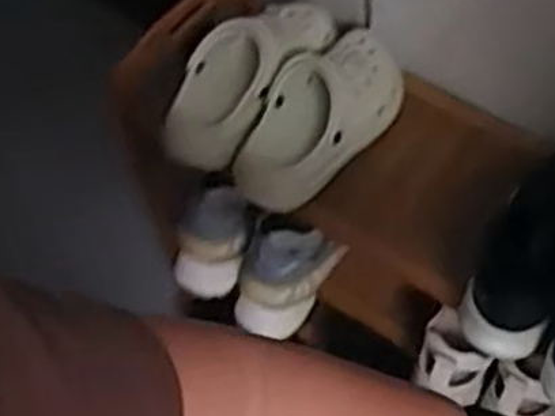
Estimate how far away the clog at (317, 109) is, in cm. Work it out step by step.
Opposite edges: (237, 189), (388, 49)
Actual size: about 21.5 cm
Apparent size = sqrt((388 - 237)^2 + (189 - 49)^2) = 206 px
Focal length: about 910 px
Distance from the camera = focal length * actual size / apparent size = 910 * 21.5 / 206 = 95.0 cm
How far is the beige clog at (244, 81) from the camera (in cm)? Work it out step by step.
Opposite edges: (304, 1), (172, 161)
Actual size: about 21.7 cm
Apparent size = sqrt((304 - 172)^2 + (161 - 1)^2) = 207 px
Distance from the camera = focal length * actual size / apparent size = 910 * 21.7 / 207 = 95.4 cm
